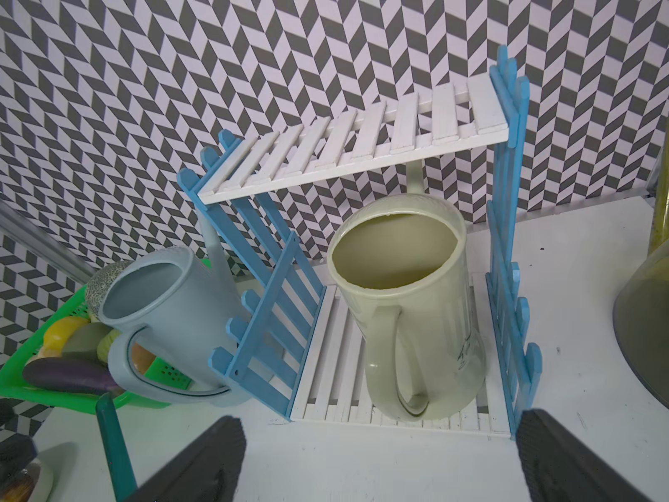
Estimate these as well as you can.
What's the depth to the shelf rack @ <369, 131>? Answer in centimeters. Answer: Depth: 23.6 cm.
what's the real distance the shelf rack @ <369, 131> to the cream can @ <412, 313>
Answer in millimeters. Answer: Around 142 mm, point to point.
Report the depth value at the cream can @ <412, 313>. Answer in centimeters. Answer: Roughly 20.2 cm.
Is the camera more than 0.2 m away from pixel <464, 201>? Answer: Yes
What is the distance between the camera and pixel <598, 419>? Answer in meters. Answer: I'd say 0.274 m.
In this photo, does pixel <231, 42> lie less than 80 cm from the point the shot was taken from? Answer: Yes
